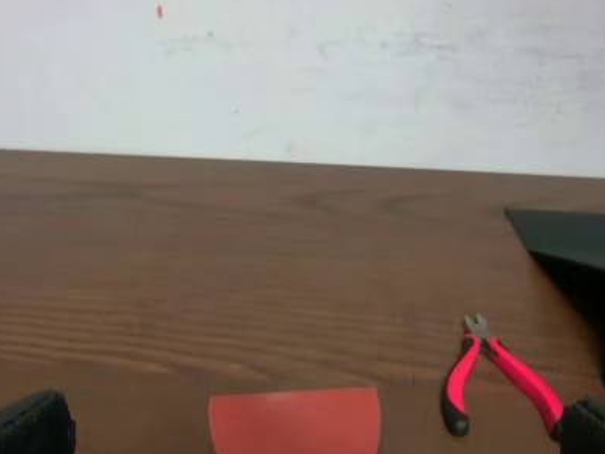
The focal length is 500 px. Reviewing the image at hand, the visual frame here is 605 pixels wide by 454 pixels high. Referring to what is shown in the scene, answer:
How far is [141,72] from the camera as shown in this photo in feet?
1.907

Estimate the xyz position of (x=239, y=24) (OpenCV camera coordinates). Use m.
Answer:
(-0.067, -0.216, 0.544)

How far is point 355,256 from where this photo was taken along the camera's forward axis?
0.443 m

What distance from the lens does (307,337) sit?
354 mm

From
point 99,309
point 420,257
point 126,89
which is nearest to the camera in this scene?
point 99,309

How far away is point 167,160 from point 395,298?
0.355 m

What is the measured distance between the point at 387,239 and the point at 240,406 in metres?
0.235

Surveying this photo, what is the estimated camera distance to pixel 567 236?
1.541ft

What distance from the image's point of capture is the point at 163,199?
0.535m

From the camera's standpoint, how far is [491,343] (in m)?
0.334

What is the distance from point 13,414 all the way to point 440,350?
30.2cm

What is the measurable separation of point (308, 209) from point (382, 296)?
0.506 ft

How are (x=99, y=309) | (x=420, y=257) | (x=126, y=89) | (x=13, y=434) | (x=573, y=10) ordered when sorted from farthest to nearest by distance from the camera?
1. (x=126, y=89)
2. (x=573, y=10)
3. (x=420, y=257)
4. (x=99, y=309)
5. (x=13, y=434)

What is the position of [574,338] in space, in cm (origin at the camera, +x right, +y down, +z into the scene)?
(19.7, 8.0, 35.2)

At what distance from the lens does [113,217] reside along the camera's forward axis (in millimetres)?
498

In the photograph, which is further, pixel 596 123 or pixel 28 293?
pixel 596 123

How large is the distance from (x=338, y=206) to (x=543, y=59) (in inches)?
10.63

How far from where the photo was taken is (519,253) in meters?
0.449

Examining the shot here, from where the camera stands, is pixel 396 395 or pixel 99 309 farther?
pixel 99 309

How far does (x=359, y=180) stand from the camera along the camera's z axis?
0.576 metres

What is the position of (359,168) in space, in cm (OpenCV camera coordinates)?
(6.9, -7.0, 60.7)

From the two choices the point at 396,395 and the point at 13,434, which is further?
the point at 396,395

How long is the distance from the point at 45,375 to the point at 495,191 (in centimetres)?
46.6
